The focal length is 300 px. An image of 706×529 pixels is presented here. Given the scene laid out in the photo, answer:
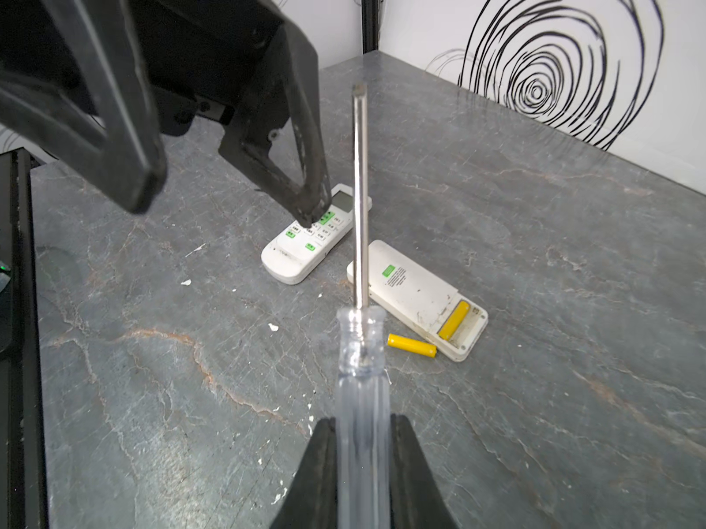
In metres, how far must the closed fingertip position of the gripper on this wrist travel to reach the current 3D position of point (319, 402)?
0.165

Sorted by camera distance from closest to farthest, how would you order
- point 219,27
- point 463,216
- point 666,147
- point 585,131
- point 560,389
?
point 219,27, point 560,389, point 463,216, point 666,147, point 585,131

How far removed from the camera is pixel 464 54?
1.925ft

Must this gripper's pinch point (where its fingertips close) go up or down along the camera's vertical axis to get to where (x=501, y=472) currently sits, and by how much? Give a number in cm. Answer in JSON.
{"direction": "down", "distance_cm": 9.0}

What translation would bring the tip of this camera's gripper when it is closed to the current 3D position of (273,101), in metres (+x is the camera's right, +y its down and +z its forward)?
(-0.039, -0.122, 0.047)

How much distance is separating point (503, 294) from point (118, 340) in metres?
0.379

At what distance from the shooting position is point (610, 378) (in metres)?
0.243

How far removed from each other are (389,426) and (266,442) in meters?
0.190

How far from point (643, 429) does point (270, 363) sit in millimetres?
301

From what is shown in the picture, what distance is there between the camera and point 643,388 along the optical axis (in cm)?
23.7

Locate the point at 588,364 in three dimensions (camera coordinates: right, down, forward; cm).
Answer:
(20.4, 8.1, 25.1)

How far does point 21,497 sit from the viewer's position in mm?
220

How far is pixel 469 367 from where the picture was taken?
0.839ft

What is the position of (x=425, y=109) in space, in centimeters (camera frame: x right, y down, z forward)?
(13.0, -26.2, 52.9)

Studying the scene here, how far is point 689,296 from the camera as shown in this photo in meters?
0.283

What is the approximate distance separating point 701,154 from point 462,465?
500mm

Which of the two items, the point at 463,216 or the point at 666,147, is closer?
the point at 463,216

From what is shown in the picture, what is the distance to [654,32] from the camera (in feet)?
1.220

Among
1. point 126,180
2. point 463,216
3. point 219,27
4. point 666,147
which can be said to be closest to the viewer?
point 126,180

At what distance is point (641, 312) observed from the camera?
0.276 meters

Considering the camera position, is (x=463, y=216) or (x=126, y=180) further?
(x=463, y=216)

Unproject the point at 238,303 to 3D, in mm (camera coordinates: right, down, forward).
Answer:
(-118, 37, 309)

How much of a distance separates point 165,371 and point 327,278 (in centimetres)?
16.7

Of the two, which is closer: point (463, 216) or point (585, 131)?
point (463, 216)

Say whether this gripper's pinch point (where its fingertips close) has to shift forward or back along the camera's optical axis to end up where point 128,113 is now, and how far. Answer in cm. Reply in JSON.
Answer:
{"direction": "back", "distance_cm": 2.8}

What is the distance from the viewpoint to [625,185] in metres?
0.381

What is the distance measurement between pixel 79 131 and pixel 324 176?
7.2 centimetres
